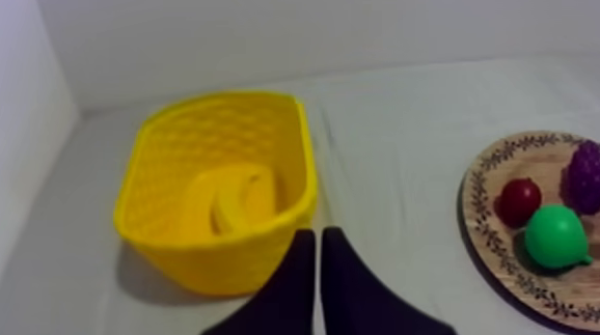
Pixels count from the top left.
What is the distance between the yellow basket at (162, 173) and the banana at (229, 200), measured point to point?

9 centimetres.

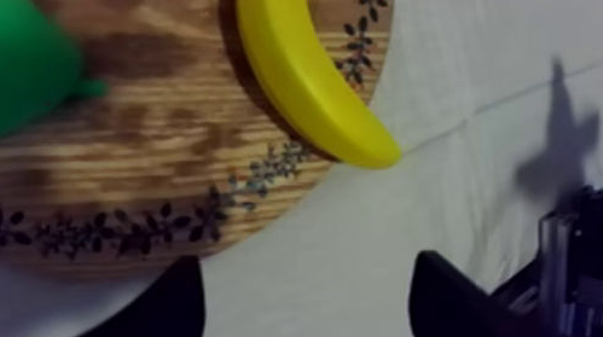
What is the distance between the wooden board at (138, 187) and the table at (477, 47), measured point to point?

27 centimetres.

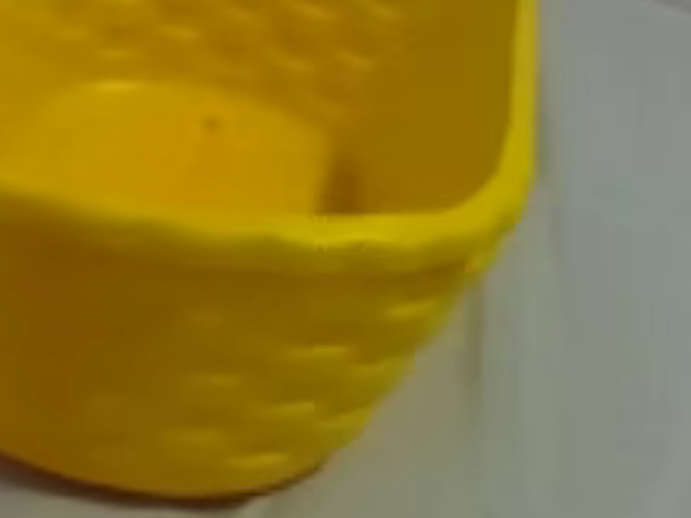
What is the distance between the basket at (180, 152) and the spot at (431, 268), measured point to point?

19 centimetres.

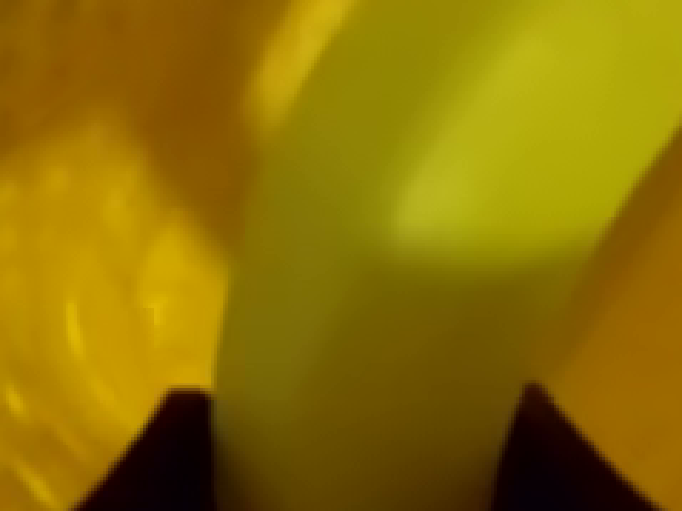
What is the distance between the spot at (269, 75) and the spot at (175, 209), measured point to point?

4 centimetres.

